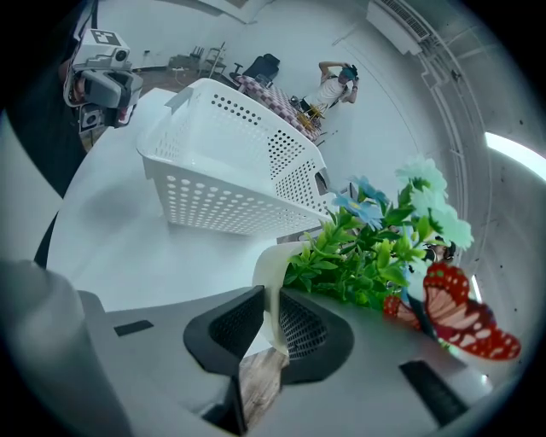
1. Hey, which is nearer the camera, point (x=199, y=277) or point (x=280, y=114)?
point (x=199, y=277)
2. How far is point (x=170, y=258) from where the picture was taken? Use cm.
approx. 22.7 cm
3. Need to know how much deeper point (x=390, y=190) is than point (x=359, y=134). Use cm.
approx. 31.2 cm
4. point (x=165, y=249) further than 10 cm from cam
yes
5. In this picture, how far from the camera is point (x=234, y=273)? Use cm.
approx. 30.7 cm
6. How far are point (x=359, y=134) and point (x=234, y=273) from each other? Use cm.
approx. 297.7 cm
